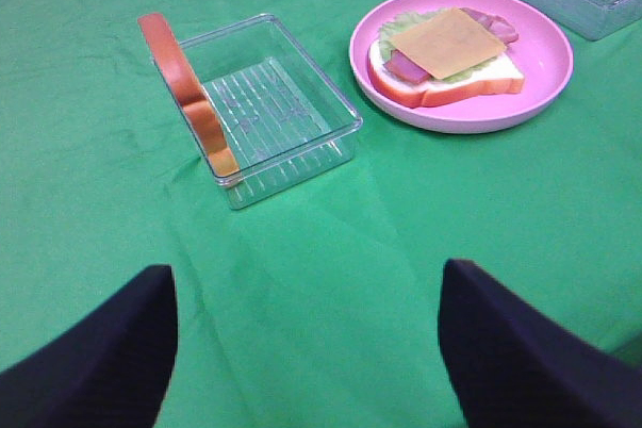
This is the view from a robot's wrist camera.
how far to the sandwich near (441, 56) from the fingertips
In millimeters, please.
About 424mm.
